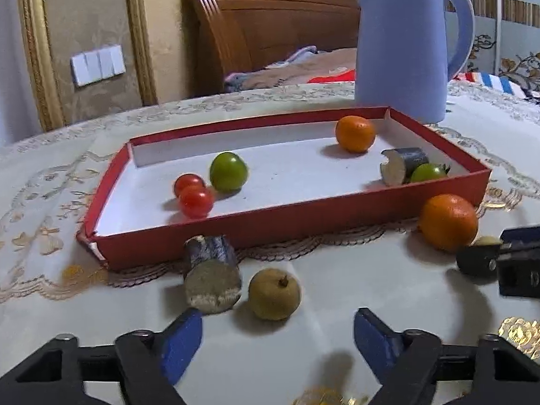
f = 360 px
breadth of the brown longan ... 0.03 metres
farther from viewpoint the brown longan vs the wardrobe ... the wardrobe
the wardrobe @ column 517, row 10–the brown longan @ column 275, row 294 distance ... 3.70 metres
